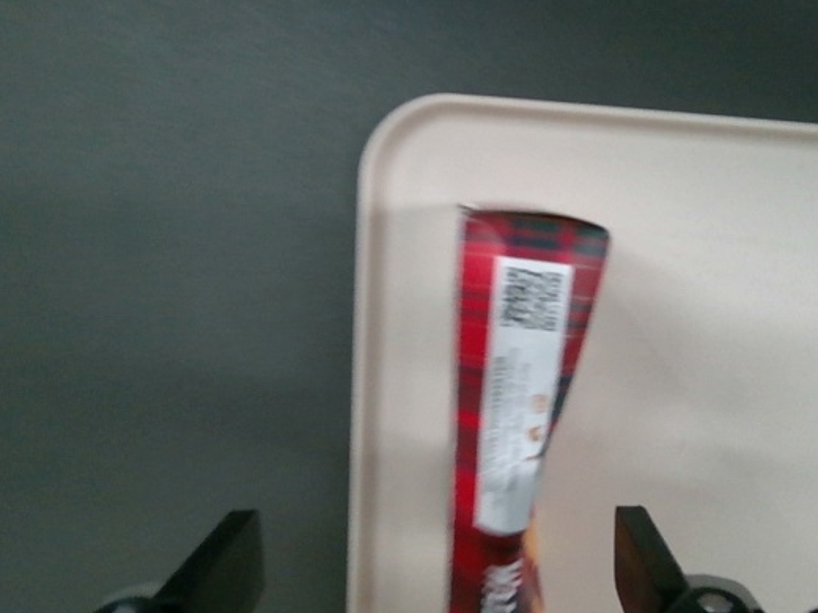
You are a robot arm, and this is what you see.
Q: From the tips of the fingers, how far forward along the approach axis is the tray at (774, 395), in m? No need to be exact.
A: about 0.11 metres
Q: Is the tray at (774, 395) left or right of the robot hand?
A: right
